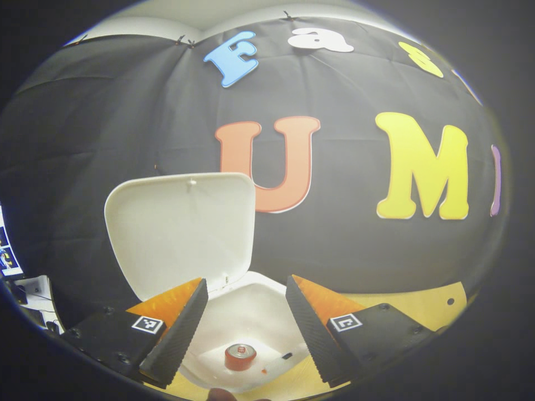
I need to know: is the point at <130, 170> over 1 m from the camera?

No

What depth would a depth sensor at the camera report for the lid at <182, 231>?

0.166 m

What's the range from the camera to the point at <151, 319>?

0.054 m

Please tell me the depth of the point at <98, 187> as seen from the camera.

0.388 m

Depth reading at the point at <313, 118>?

0.412 m

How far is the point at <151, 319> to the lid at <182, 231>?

0.121 m

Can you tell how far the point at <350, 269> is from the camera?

0.435 m

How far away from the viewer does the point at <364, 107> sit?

0.353 m

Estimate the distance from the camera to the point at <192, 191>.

0.168 m

